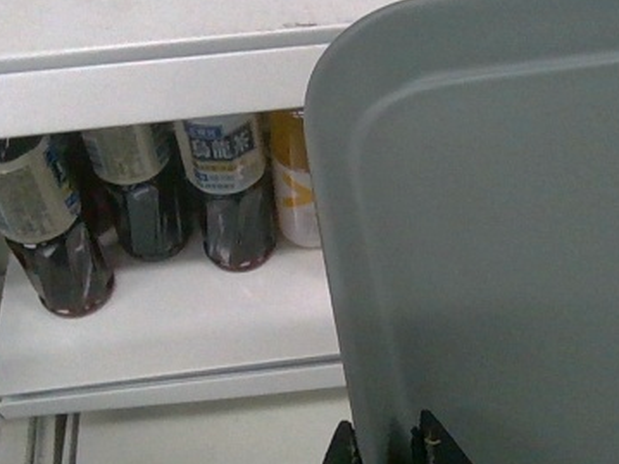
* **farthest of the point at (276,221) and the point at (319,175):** the point at (276,221)
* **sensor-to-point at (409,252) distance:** 0.124 m
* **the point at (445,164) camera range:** 0.136 m
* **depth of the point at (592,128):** 0.138 m
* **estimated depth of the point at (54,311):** 0.597 m
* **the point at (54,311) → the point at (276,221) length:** 0.208 m
